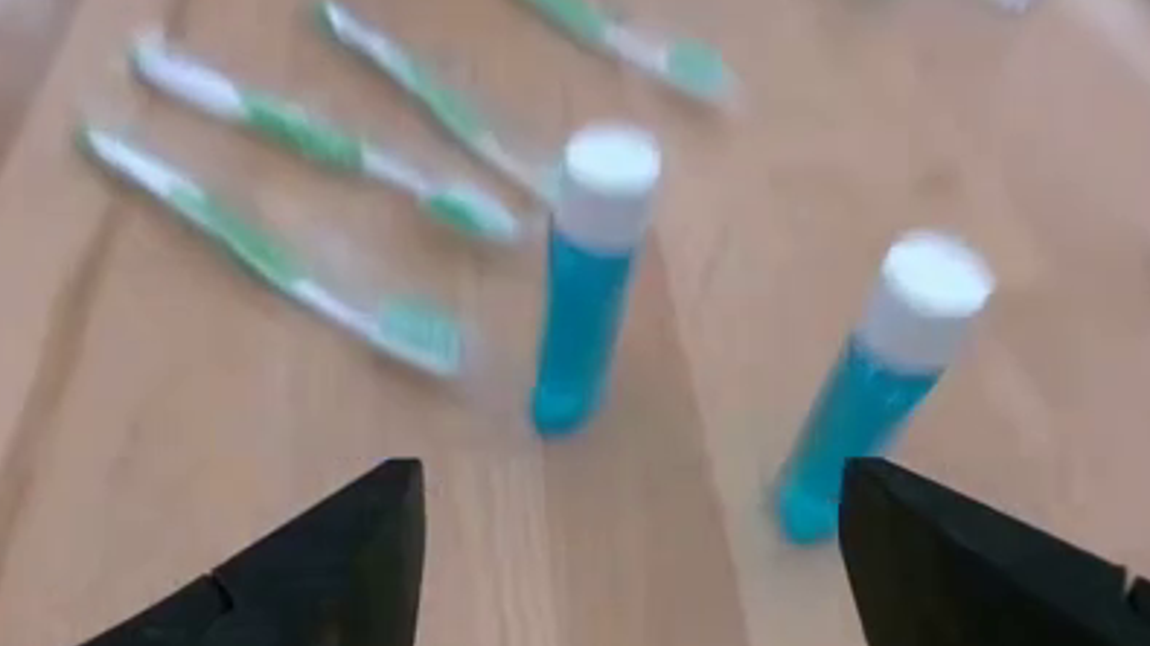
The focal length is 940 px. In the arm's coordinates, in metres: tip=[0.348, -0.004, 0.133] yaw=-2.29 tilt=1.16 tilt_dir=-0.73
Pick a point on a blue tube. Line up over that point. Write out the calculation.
Blue tube: pixel (874, 391)
Going straight down, the gripper lands: below the picture
Offset right in the picture: about 0.065 m
Offset up in the picture: about 0.075 m
Picture right, in the arm's axes = (cos(yaw), sin(yaw)) = (cos(-2.29), sin(-2.29)) = (-0.659, -0.752)
Picture up, in the arm's axes = (-sin(yaw), cos(yaw)) = (0.752, -0.659)
Move = offset right * picture right + offset up * picture up = 0.065 * (-0.659, -0.752) + 0.075 * (0.752, -0.659) = (0.014, -0.098) m
Goal = tip + move = (0.348, -0.004) + (0.014, -0.098) = (0.362, -0.102) m
Length of the move = sqrt(0.014^2 + (-0.098)^2) = 0.099 m
Lined up to begin with (within 0.02 m)? 0.099 >= 0.02, so no
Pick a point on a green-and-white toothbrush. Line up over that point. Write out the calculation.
Green-and-white toothbrush: pixel (682, 62)
Going straight down, the gripper lands: below the picture
Offset right in the picture: about 0.048 m
Offset up in the picture: about 0.285 m
Picture right, in the arm's axes = (cos(yaw), sin(yaw)) = (cos(-2.29), sin(-2.29)) = (-0.659, -0.752)
Picture up, in the arm's axes = (-sin(yaw), cos(yaw)) = (0.752, -0.659)
Move = offset right * picture right + offset up * picture up = 0.048 * (-0.659, -0.752) + 0.285 * (0.752, -0.659) = (0.183, -0.224) m
Goal = tip + move = (0.348, -0.004) + (0.183, -0.224) = (0.531, -0.228) m
Length of the move = sqrt(0.183^2 + (-0.224)^2) = 0.289 m
Lined up to begin with (within 0.02 m)? 0.289 >= 0.02, so no
